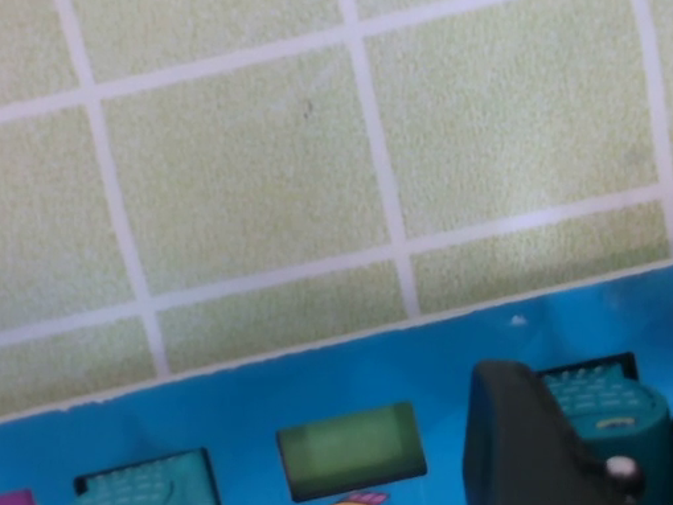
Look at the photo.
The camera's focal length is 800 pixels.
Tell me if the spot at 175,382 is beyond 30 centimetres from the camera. No
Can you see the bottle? No
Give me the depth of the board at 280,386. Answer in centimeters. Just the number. 13.8
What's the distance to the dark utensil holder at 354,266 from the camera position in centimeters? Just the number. Can't see any dark utensil holder
